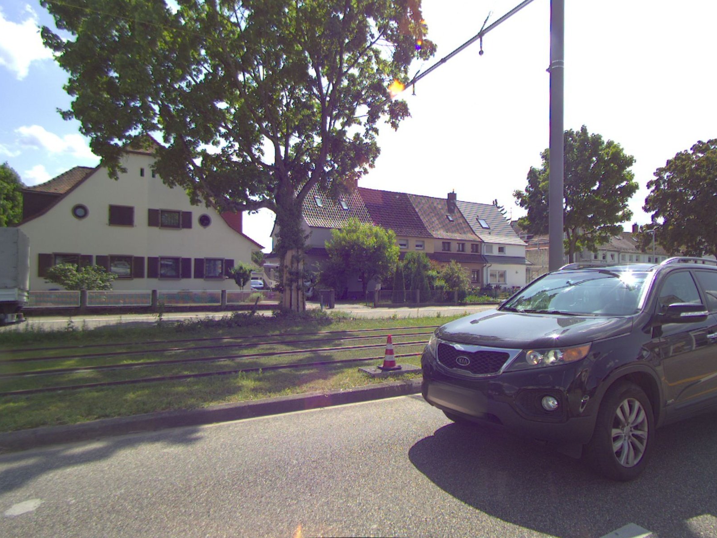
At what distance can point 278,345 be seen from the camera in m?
10.1

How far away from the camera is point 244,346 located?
964cm

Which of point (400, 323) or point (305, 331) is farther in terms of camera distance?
point (400, 323)

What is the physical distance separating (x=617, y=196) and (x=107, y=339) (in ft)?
82.1

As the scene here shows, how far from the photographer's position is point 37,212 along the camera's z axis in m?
23.3

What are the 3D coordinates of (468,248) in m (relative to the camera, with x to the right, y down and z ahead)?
(11.09, -2.03, 44.70)

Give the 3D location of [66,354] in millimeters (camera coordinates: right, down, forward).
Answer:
(-5742, 1614, 8689)

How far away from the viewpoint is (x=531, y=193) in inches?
960

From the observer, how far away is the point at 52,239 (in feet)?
77.9

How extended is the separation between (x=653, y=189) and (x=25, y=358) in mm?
39833

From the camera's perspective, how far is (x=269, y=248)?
16.6 metres

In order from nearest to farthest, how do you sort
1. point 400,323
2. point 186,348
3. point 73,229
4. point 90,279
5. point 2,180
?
point 186,348
point 400,323
point 90,279
point 73,229
point 2,180

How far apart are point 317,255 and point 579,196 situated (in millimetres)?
19908

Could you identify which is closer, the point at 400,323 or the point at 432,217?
the point at 400,323

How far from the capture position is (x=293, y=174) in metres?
19.8

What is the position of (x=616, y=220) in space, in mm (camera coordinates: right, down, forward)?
(14504, -2598, 24789)

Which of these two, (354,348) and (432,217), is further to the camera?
(432,217)

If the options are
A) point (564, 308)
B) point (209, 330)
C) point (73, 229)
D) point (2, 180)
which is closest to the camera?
point (564, 308)

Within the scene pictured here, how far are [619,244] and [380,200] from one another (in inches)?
1468

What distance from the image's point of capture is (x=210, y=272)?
92.2ft

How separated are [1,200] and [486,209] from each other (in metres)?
46.2

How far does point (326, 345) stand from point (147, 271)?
1989 cm

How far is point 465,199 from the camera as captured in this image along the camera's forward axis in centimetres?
5062
